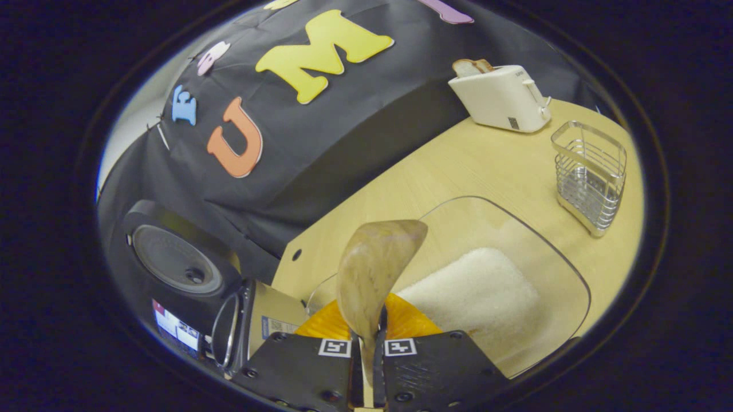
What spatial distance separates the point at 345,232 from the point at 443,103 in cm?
50.8

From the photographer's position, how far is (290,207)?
0.73 meters

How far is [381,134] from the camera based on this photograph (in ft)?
1.62

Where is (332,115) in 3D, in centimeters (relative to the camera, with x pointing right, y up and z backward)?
(-8.6, 35.4, -46.0)

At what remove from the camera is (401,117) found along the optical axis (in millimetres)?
448

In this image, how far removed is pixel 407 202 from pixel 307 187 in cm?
40.5

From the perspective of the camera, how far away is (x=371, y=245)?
0.268 ft

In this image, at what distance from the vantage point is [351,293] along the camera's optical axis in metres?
0.08

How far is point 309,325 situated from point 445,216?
278mm

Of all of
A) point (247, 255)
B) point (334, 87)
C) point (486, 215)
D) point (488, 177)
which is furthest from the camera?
point (247, 255)

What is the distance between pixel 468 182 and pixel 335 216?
42.8cm

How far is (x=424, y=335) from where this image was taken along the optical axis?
0.254 feet

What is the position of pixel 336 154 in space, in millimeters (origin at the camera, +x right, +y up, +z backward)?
(-82, 244, -551)

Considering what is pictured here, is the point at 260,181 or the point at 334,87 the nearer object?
the point at 334,87

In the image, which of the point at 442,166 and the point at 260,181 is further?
the point at 260,181

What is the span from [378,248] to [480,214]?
0.24m

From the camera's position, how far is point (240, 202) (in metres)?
0.72

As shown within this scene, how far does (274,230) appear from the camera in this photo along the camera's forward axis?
2.845 feet

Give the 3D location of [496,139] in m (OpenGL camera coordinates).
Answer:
(0.317, 0.226, -0.320)

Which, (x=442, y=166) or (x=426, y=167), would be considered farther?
(x=426, y=167)

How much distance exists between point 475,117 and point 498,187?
0.912 feet

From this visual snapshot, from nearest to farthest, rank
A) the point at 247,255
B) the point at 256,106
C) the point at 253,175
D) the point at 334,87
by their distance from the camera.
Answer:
the point at 334,87
the point at 256,106
the point at 253,175
the point at 247,255

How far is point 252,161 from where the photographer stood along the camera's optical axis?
581 mm
